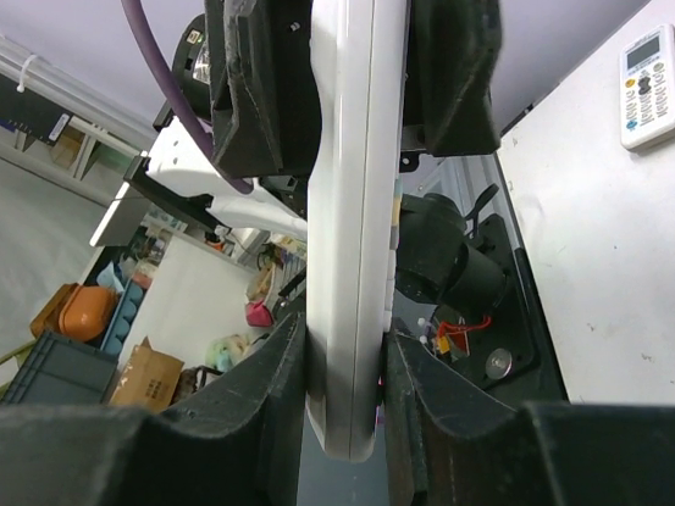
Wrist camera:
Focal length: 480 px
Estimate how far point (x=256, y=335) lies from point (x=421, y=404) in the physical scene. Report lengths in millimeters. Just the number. 2717
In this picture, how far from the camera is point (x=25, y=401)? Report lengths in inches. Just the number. 79.4
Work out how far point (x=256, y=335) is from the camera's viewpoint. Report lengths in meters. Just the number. 2.718
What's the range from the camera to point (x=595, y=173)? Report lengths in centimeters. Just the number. 44.6
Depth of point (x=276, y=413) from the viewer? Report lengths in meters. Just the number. 0.080
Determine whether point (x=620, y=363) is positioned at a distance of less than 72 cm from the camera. Yes
